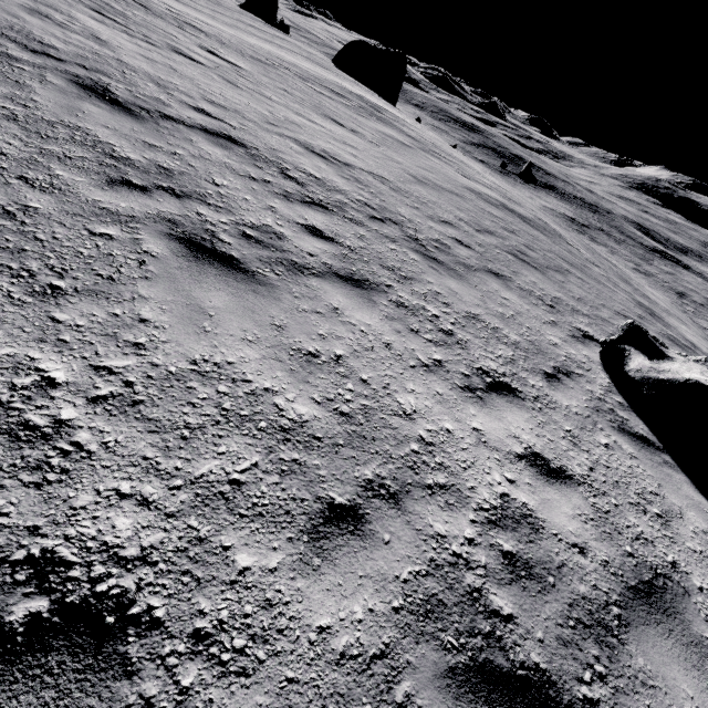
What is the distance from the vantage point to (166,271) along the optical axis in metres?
3.17

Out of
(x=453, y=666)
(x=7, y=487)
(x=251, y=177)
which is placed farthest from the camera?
(x=251, y=177)

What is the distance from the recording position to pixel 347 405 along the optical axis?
2.94 metres

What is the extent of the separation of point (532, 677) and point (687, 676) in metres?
1.40

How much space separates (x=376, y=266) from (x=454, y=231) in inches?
162

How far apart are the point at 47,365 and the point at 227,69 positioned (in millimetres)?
13125

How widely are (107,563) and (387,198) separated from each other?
26.4 ft

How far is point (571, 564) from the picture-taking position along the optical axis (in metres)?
2.71

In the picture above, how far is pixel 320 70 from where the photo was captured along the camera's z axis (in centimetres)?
3241

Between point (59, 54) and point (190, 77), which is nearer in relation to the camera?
point (59, 54)

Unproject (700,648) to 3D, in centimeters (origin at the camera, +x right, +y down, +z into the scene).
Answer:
(260, 221, 265)

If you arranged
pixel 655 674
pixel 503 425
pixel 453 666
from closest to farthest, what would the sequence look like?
pixel 453 666, pixel 655 674, pixel 503 425

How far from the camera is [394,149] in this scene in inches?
540

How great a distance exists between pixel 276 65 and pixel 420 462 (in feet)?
69.2

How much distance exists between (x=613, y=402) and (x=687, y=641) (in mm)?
3296

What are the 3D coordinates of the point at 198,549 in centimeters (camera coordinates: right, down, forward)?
(-79, 99, 179)

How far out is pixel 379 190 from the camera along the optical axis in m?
8.21

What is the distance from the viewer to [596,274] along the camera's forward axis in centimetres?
1382

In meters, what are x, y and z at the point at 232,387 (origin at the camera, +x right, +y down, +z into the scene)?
(-0.88, 0.25, 2.58)

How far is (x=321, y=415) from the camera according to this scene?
2742 mm

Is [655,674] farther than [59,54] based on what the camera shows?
No

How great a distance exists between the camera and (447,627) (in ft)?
6.64

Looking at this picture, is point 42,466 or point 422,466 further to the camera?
point 422,466
